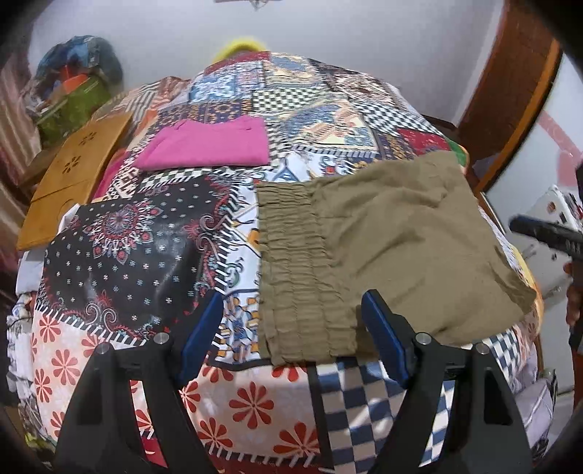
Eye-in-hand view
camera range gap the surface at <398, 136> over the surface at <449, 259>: 0.21 metres
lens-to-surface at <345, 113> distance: 0.37 metres
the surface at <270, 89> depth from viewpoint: 0.51 metres
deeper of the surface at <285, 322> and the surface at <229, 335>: the surface at <229, 335>
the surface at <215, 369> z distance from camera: 0.16 metres
